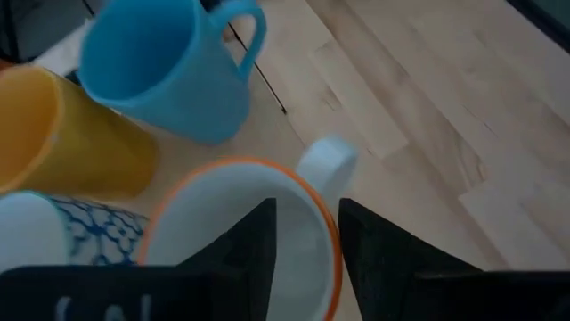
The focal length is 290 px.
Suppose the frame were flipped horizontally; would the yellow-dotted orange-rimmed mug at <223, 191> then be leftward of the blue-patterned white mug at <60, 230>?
yes
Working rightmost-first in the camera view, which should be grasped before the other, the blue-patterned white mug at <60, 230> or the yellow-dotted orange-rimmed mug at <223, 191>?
the yellow-dotted orange-rimmed mug
